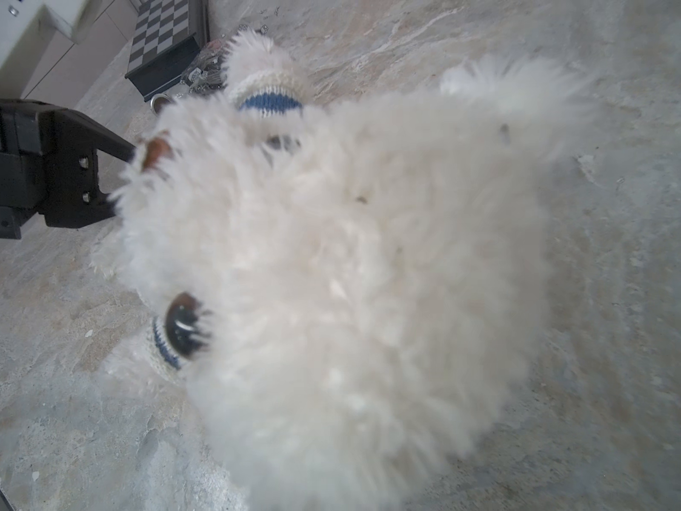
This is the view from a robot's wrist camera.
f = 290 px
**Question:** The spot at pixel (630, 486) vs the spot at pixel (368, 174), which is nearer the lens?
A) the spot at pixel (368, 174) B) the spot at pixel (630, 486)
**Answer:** A) the spot at pixel (368, 174)

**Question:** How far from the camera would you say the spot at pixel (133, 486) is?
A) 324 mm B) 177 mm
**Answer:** B) 177 mm

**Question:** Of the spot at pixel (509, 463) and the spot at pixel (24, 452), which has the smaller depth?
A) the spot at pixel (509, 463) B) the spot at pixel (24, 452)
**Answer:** A) the spot at pixel (509, 463)

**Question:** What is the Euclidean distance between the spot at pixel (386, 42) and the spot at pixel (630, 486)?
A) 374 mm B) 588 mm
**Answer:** A) 374 mm

